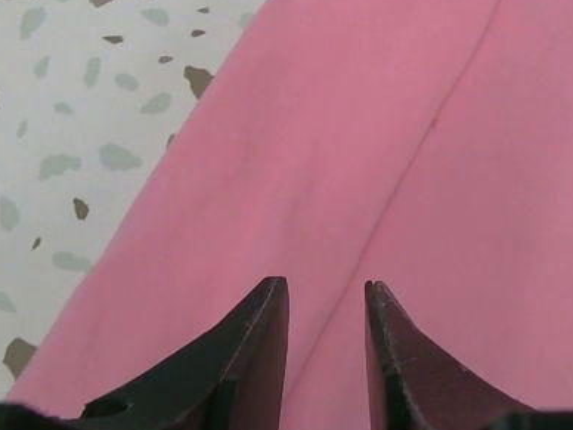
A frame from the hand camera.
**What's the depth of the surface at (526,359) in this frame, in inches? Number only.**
9.4

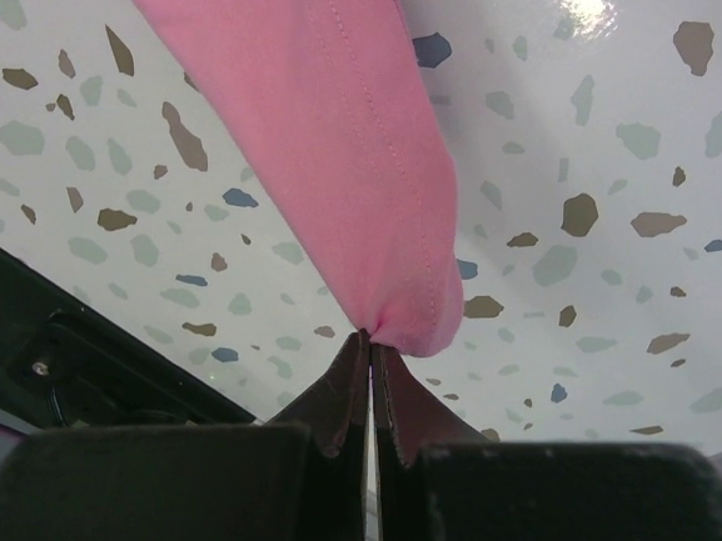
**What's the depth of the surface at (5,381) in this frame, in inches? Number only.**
11.9

